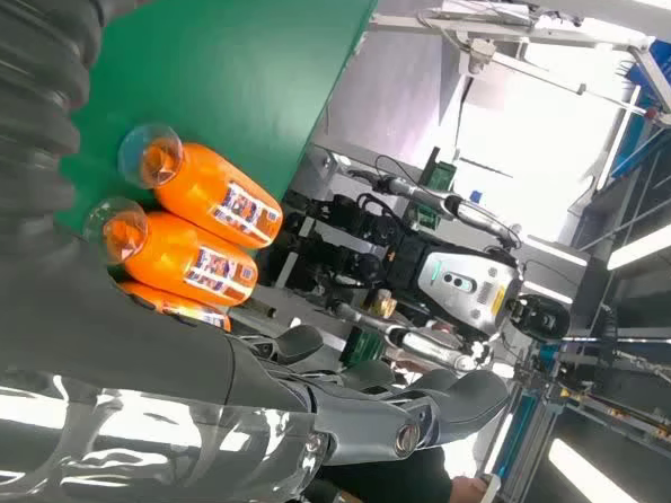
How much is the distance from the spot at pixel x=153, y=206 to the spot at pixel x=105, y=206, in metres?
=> 0.064 m
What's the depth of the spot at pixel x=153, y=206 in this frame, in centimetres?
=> 50.3 cm
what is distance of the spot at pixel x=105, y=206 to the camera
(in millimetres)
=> 443 mm
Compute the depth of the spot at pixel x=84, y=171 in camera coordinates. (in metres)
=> 0.418 m
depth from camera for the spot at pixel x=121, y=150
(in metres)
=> 0.437 m
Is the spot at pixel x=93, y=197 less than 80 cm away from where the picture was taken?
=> yes
